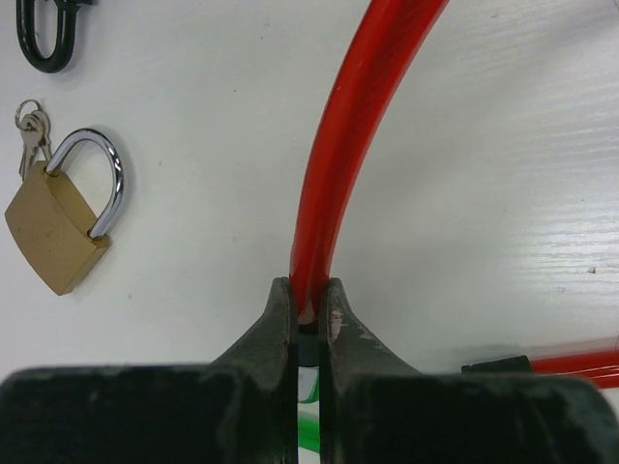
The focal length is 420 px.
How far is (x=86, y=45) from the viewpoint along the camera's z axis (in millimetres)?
233

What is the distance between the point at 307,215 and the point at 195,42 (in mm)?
141

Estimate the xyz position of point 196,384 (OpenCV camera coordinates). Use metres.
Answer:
(-0.009, 0.012, 0.034)

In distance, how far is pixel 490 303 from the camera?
16.5 cm

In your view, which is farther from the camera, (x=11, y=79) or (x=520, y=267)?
(x=11, y=79)

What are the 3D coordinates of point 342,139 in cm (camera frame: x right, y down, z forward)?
(0.7, -2.0, 9.1)

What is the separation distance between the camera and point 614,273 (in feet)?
0.480

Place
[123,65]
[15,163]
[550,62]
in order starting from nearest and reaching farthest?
[550,62]
[123,65]
[15,163]

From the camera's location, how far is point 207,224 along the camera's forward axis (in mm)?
218

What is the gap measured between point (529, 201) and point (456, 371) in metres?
0.077

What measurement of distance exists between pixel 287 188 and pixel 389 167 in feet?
0.160

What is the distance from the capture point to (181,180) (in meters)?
0.220

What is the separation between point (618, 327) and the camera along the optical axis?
0.486ft

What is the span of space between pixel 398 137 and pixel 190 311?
14.6cm

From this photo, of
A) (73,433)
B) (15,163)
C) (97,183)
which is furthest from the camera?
(15,163)

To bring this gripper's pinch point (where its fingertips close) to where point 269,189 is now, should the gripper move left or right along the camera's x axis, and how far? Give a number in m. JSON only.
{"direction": "left", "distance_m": 0.020}

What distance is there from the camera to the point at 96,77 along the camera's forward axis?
23.4 cm

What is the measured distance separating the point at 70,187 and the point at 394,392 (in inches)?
10.59

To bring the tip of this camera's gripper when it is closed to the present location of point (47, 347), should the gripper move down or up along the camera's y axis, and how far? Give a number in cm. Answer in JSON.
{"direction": "down", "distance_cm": 6.2}

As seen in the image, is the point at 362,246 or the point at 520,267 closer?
the point at 520,267

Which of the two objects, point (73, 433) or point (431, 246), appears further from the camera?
point (431, 246)

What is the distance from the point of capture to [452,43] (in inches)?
6.17

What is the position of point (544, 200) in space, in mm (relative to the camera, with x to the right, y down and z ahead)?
(87, -12, 152)

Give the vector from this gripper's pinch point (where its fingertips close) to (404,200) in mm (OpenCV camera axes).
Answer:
(39, -32, 24)

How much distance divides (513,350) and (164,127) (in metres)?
0.195

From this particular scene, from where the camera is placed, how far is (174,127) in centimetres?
21.7

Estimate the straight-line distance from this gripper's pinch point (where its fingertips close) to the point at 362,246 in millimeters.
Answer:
43
